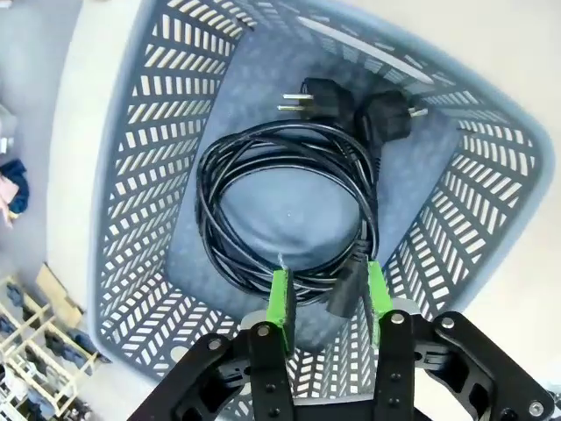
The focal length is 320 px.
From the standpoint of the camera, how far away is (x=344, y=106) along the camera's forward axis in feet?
0.700

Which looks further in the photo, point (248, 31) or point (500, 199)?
point (248, 31)

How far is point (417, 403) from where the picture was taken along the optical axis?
34.5 centimetres

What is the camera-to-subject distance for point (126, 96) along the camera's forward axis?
154 mm

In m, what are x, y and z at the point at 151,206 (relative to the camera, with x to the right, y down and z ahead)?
(-0.108, -0.007, 0.248)

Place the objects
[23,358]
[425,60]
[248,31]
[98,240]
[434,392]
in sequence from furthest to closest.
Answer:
[23,358] → [434,392] → [248,31] → [98,240] → [425,60]

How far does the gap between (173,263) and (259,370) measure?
27.2 centimetres

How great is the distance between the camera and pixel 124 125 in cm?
16.7

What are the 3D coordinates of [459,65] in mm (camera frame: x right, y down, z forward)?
(75, -63, 109)

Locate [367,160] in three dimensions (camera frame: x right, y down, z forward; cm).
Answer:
(6.3, -4.0, 22.4)

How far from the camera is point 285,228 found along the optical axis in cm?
29.1

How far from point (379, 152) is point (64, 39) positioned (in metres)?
1.736

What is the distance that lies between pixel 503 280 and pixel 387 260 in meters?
0.132

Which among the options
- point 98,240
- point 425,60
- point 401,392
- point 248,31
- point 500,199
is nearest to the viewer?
point 401,392

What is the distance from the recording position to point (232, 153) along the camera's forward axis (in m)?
0.260

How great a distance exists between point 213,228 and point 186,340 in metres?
0.117

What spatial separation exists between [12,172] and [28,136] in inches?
11.82

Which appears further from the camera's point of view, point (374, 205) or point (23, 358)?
point (23, 358)

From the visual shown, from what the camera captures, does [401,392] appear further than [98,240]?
No

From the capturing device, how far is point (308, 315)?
1.056 ft

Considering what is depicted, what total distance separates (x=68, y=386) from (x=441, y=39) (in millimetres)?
2516

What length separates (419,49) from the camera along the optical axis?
0.112 m

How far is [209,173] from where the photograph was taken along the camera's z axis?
10.53 inches
